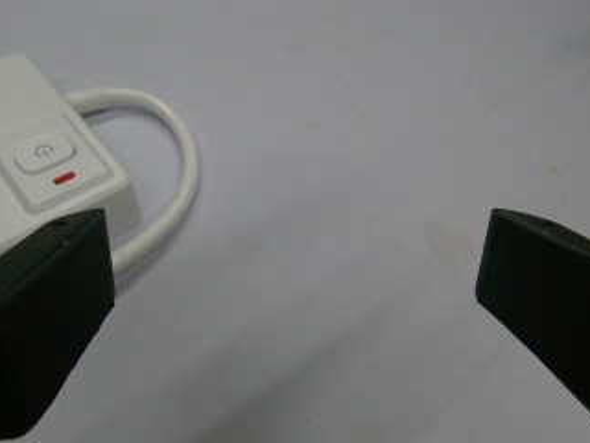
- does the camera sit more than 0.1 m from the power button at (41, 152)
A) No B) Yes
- B) Yes
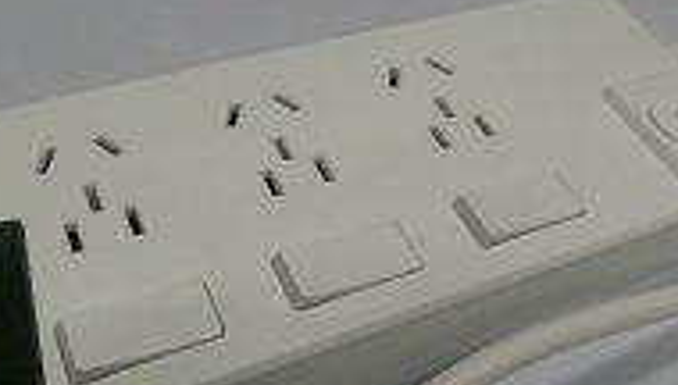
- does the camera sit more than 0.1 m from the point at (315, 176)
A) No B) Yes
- B) Yes
